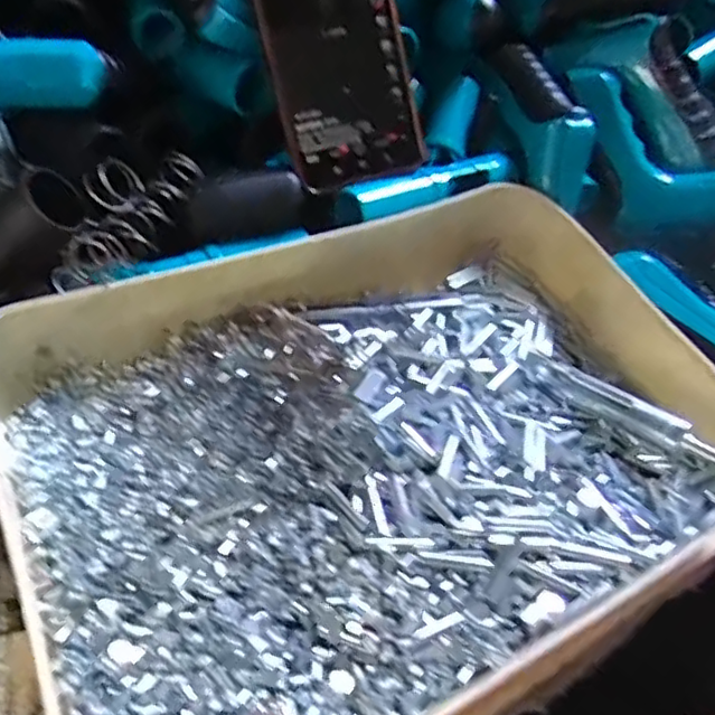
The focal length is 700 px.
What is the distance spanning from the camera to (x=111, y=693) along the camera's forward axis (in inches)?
9.47

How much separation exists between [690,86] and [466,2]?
0.153m

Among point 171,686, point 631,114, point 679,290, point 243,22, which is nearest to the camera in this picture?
point 171,686

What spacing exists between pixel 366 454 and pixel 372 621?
0.070 m

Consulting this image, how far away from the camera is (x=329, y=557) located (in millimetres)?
280

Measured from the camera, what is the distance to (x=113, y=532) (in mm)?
281

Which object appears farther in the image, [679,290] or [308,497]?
[679,290]

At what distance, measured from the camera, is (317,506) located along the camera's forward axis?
0.295 meters

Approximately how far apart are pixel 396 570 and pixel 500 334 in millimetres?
175

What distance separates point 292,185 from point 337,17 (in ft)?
0.299

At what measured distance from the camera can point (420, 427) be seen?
12.70 inches

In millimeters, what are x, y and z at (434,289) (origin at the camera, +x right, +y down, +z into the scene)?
(46, -41, 419)

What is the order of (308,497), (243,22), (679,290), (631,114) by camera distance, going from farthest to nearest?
1. (631,114)
2. (679,290)
3. (243,22)
4. (308,497)

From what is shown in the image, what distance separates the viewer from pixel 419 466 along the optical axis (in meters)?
0.303

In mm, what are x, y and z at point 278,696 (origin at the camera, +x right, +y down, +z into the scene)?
(-29, 121, 251)

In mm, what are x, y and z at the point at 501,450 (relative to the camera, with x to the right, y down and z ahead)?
(66, 43, 326)

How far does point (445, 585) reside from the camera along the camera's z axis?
280 millimetres

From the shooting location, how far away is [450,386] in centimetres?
35.9

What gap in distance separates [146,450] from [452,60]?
319 mm

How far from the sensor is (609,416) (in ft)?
1.183

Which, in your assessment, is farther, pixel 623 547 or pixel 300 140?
pixel 300 140

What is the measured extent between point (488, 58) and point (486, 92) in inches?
0.84
